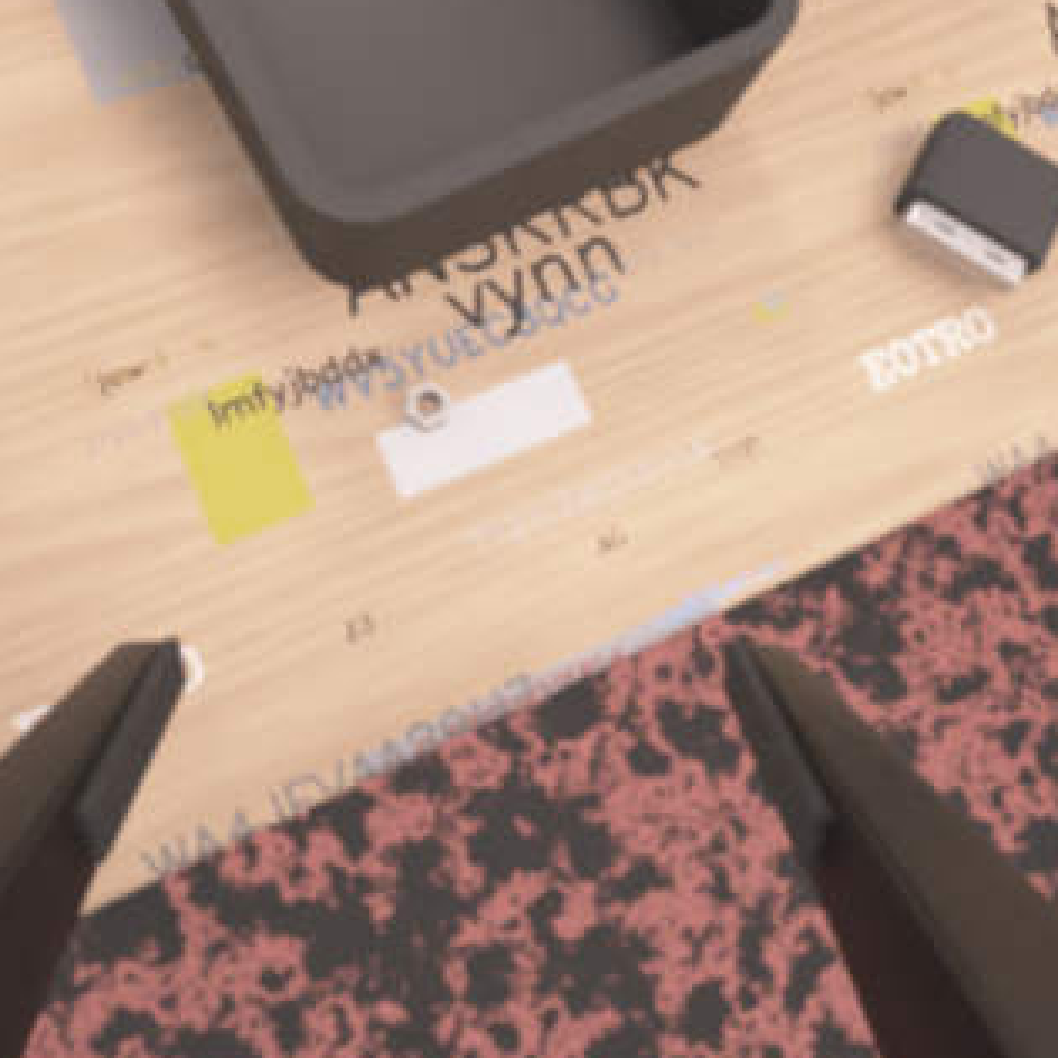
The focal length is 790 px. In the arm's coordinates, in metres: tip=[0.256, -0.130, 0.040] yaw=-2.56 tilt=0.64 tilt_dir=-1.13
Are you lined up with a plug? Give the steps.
Plug: at (982, 203)
Spot straight below the gripper: (425, 642)
Gap right in the picture ≈ 0.136 m
Gap up in the picture ≈ 0.107 m
Picture right, in the arm's axes = (cos(yaw), sin(yaw)) = (cos(-2.56), sin(-2.56)) = (-0.836, -0.549)
Picture up, in the arm's axes = (-sin(yaw), cos(yaw)) = (0.549, -0.836)
Move = gap right × picture right + gap up × picture up = 0.136 × (-0.836, -0.549) + 0.107 × (0.549, -0.836) = (-0.055, -0.164) m
Goal = tip + move = (0.256, -0.130) + (-0.055, -0.164) = (0.201, -0.294) m
Length of the move = √((-0.055)² + (-0.164)²) = 0.173 m
Lined up (within 0.02 m)? 0.173 ≥ 0.02, so no
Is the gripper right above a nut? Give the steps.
Nut: at (428, 421)
Spot straight below the gripper: (425, 642)
Gap right in the picture ≈ 0.000 m
Gap up in the picture ≈ 0.049 m
Picture right, in the arm's axes = (cos(yaw), sin(yaw)) = (cos(-2.56), sin(-2.56)) = (-0.836, -0.549)
Picture up, in the arm's axes = (-sin(yaw), cos(yaw)) = (0.549, -0.836)
Move = gap right × picture right + gap up × picture up = 0.000 × (-0.836, -0.549) + 0.049 × (0.549, -0.836) = (0.027, -0.041) m
Goal = tip + move = (0.256, -0.130) + (0.027, -0.041) = (0.283, -0.171) m
Length of the move = √(0.027² + (-0.041)²) = 0.049 m
Lined up (within 0.02 m)? 0.049 ≥ 0.02, so no
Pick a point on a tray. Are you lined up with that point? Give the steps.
Tray: at (448, 11)
Spot straight below the gripper: (425, 642)
Gap right in the picture ≈ 0.004 m
Gap up in the picture ≈ 0.155 m
Picture right, in the arm's axes = (cos(yaw), sin(yaw)) = (cos(-2.56), sin(-2.56)) = (-0.836, -0.549)
Picture up, in the arm's axes = (-sin(yaw), cos(yaw)) = (0.549, -0.836)
Move = gap right × picture right + gap up × picture up = 0.004 × (-0.836, -0.549) + 0.155 × (0.549, -0.836) = (0.082, -0.132) m
Goal = tip + move = (0.256, -0.130) + (0.082, -0.132) = (0.338, -0.262) m
Length of the move = √(0.082² + (-0.132)²) = 0.155 m
Lined up (within 0.02 m)? 0.155 ≥ 0.02, so no
